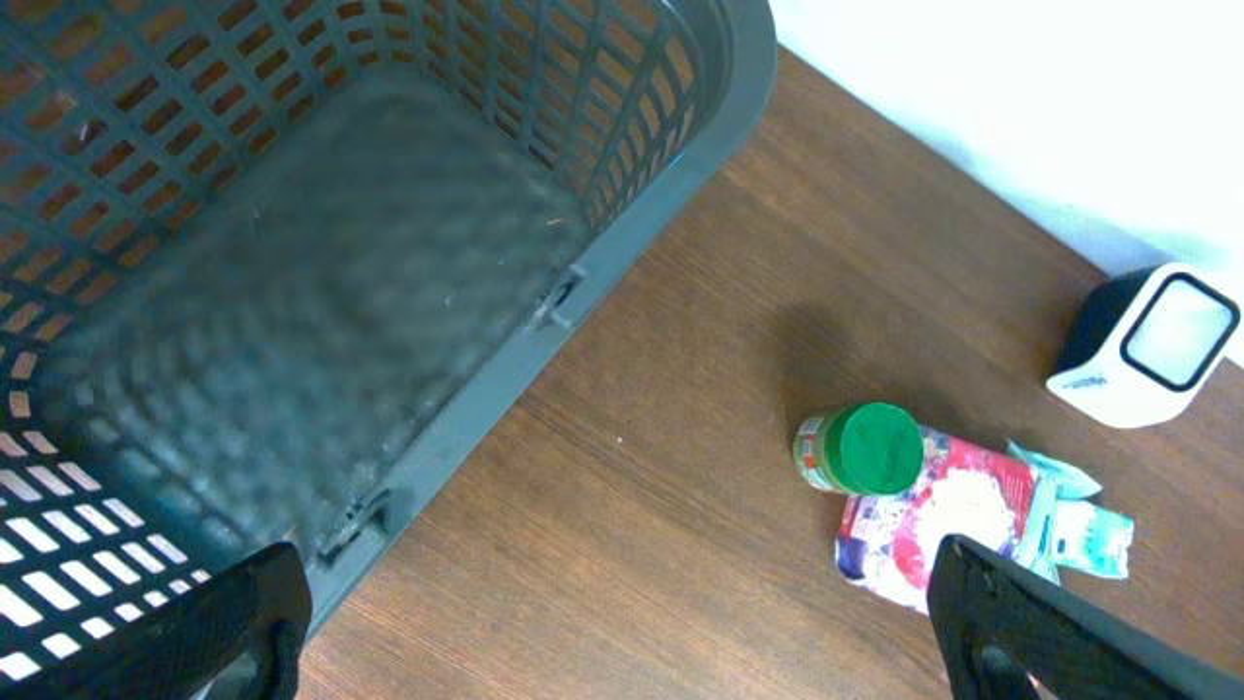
between the white barcode scanner and the green lid, the smaller one irl is the green lid.
If the green lid were picked up and set down at the grey basket seen at x=339, y=193, it would have traveled across the image to the left.
Considering only the image's vertical axis, the way the white barcode scanner lies from the green lid is up.
The horizontal direction the white barcode scanner must move in the image to reach the grey basket seen at x=339, y=193 is left.
Considering only the image's vertical axis, the way the green lid lies from the grey basket seen at x=339, y=193 is down.
